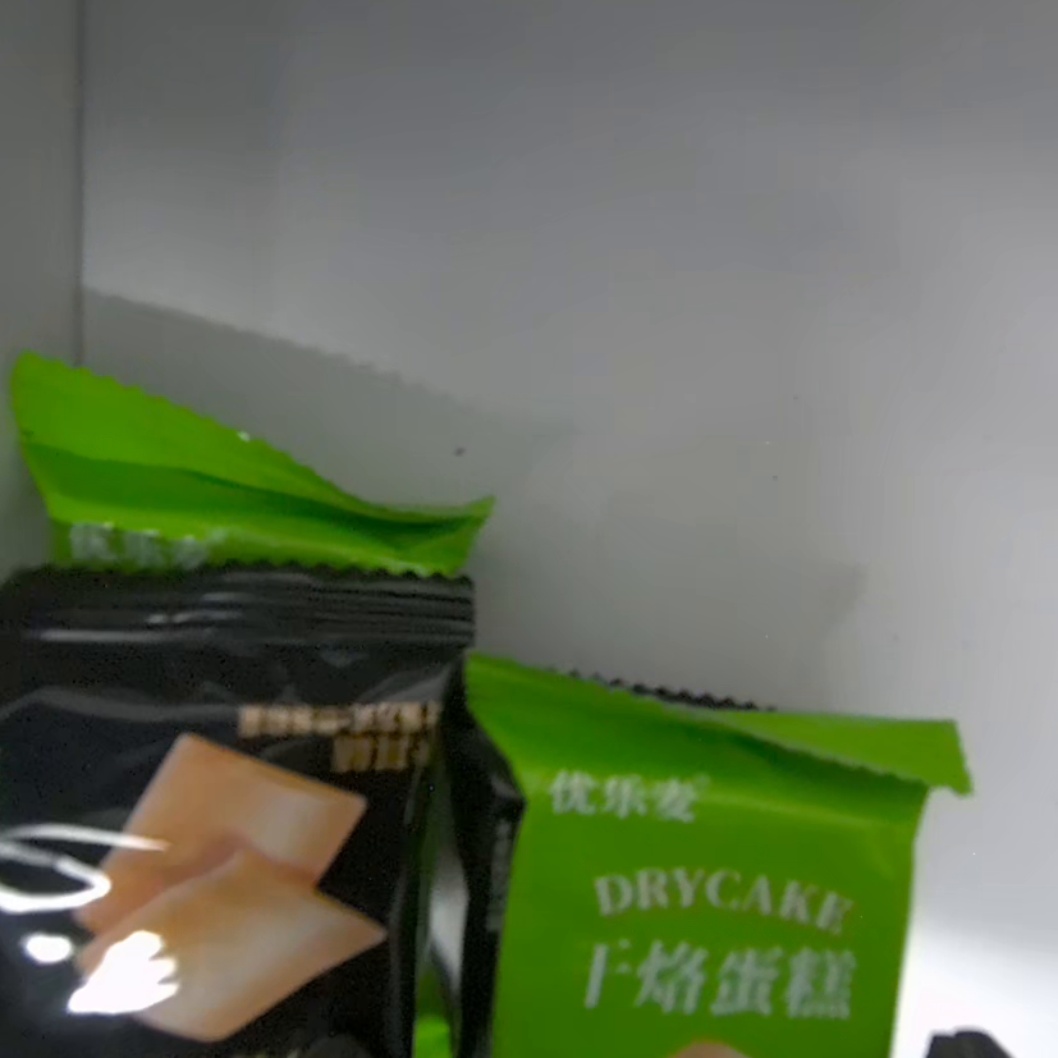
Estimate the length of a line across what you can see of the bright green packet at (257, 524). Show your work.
Physical size ≈ 4.3 cm
Edges: (22, 449), (413, 574)
Size in the image = √((413 - 22)² + (574 - 449)²) = 410 px
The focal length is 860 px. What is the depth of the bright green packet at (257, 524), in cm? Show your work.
Distance from the camera = focal length · physical size / size in the image = 860 · 4.3 / 410 = 9.0 cm
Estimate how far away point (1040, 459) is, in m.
0.106
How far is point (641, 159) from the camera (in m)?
0.097
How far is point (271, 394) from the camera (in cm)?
10.1
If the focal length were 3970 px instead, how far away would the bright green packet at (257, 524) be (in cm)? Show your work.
Distance from the camera = focal length · physical size / size in the image = 3970 · 4.3 / 410 = 41.6 cm
